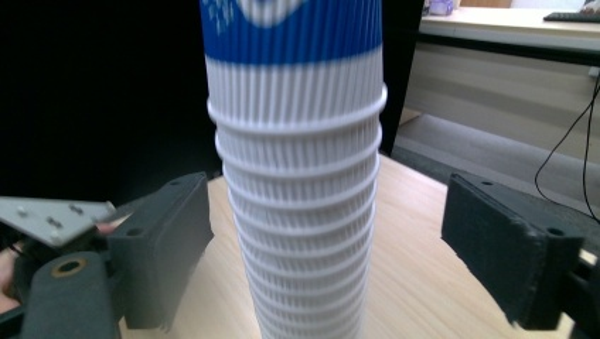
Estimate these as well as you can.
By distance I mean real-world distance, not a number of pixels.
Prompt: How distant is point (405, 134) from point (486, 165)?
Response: 0.65 m

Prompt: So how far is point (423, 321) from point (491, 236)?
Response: 0.32 m

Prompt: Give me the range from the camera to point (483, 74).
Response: 1.47 m

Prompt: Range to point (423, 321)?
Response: 0.34 m

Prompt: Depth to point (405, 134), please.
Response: 2.25 m

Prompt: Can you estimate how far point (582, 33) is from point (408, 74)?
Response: 0.62 m

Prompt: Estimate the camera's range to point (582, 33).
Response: 1.14 m

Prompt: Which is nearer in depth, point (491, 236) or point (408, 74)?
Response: Point (491, 236)

